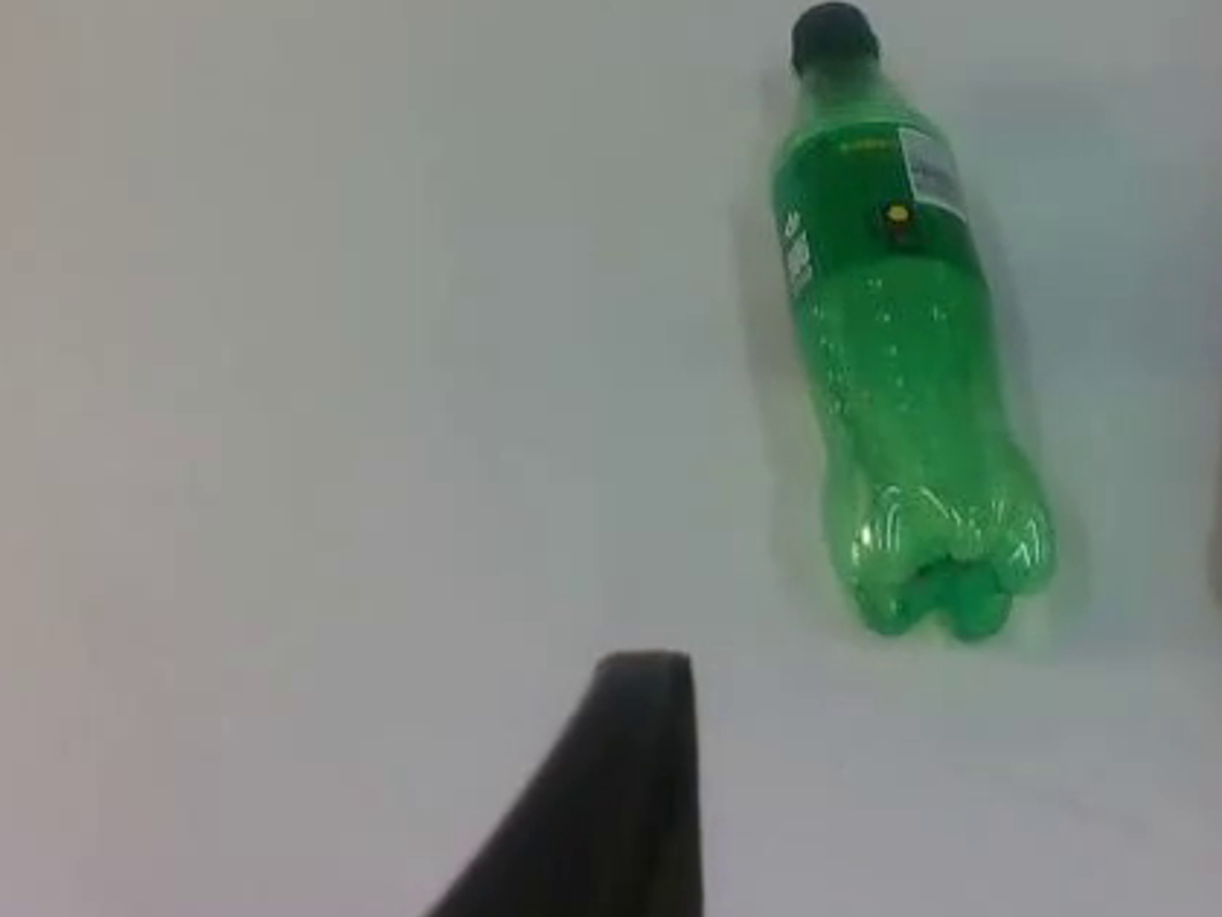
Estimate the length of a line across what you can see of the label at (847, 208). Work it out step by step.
Physical size: about 5.8 cm
Opposite edges: (775, 218), (962, 194)
Apparent size = sqrt((962 - 775)^2 + (218 - 194)^2) = 189 px
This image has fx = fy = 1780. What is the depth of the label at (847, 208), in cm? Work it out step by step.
Depth = focal length * physical size / apparent size = 1780 * 5.8 / 189 = 54.6 cm
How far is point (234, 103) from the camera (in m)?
0.648
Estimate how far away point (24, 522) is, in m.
0.522
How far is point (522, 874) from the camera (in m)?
0.083
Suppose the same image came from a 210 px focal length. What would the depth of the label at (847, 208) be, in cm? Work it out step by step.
Depth = focal length * physical size / apparent size = 210 * 5.8 / 189 = 6.4 cm
